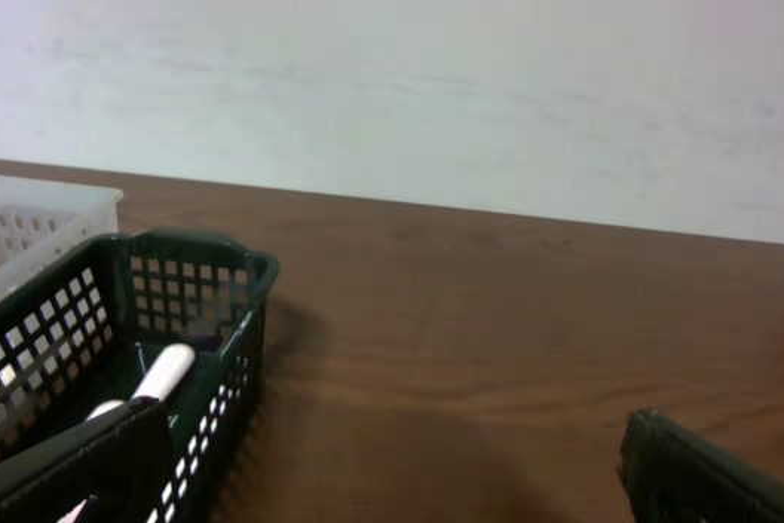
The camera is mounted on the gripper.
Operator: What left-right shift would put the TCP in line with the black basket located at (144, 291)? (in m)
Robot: 0.173 m to the left
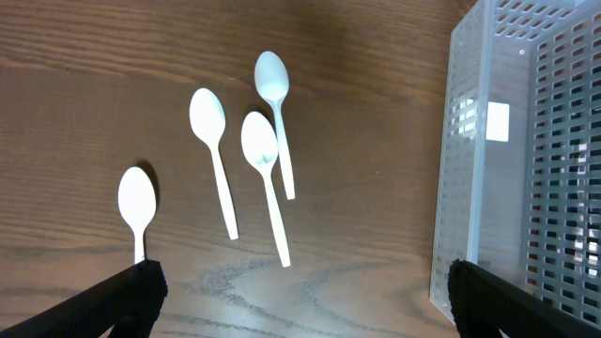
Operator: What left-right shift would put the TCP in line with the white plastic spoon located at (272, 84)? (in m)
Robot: 0.033 m to the left
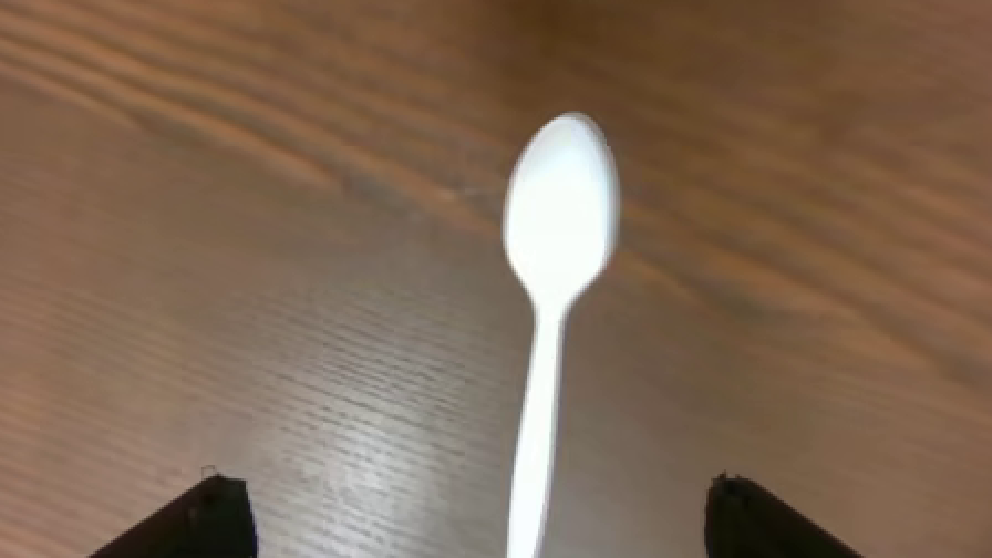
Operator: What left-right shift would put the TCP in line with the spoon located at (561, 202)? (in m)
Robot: 0.032 m to the right
